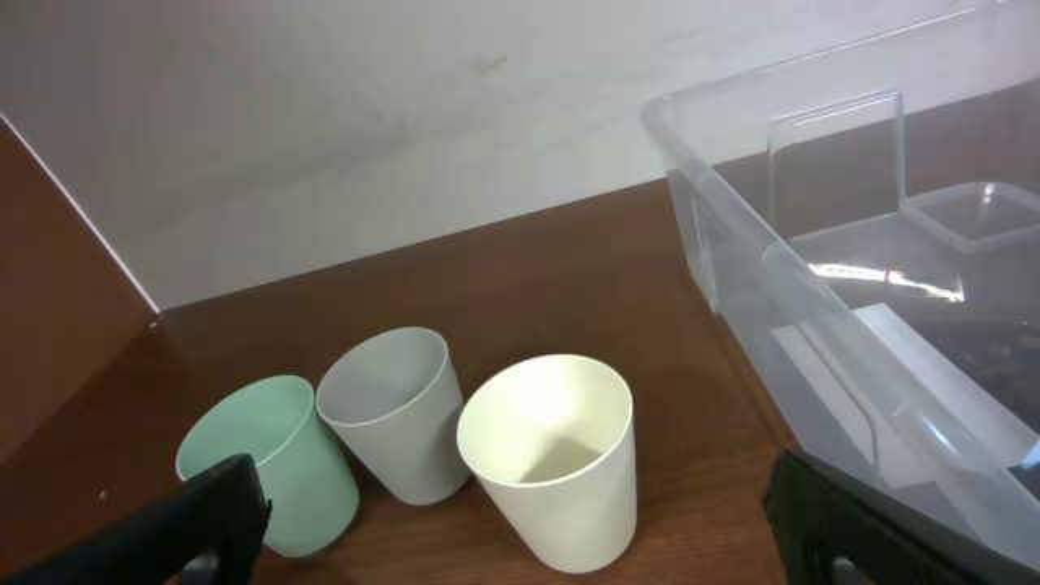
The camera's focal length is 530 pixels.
Question: is the white cup seen at (x=387, y=389) over 15 centimetres wide
True or false?
Answer: False.

Question: Guess how far the mint green cup seen at (x=262, y=423) is from the lens. Roughly is fine. Answer in a sentence.
Answer: The distance from the camera to the mint green cup seen at (x=262, y=423) is 32 centimetres.

Question: Guess the length of the white cup seen at (x=387, y=389). Roughly is fine. Answer in a sentence.
Answer: The longest measurement of the white cup seen at (x=387, y=389) is around 10 centimetres.

